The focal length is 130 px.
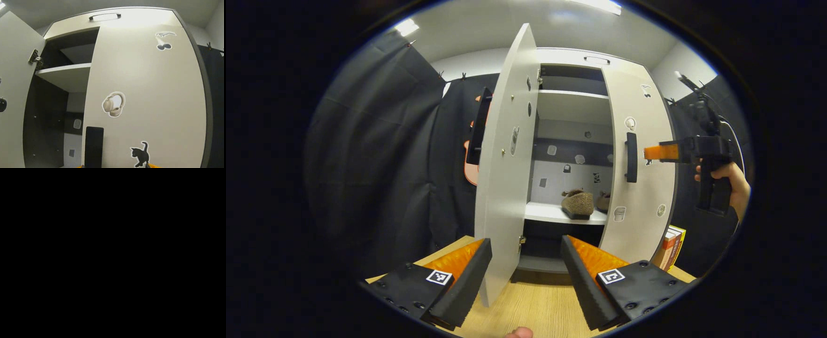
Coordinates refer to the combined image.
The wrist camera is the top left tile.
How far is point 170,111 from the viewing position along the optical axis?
21.0cm

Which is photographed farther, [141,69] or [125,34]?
[125,34]

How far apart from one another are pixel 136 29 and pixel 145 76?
0.605 feet

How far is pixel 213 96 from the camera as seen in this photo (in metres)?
0.592

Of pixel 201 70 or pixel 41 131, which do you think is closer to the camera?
pixel 201 70

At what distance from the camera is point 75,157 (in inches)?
18.52

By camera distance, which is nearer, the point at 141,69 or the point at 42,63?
the point at 141,69

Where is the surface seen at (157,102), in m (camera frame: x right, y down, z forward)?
(0.087, 0.038, 0.223)

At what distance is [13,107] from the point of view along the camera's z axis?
0.263 m

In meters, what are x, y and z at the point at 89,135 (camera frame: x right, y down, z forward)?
(-0.039, 0.097, 0.188)

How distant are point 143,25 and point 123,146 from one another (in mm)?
371

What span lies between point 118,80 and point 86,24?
0.299 metres

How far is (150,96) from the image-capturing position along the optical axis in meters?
0.230

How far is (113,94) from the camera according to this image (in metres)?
0.247

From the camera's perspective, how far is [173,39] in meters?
0.287

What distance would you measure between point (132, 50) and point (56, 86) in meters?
0.373

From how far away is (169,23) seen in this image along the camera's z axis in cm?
32.4
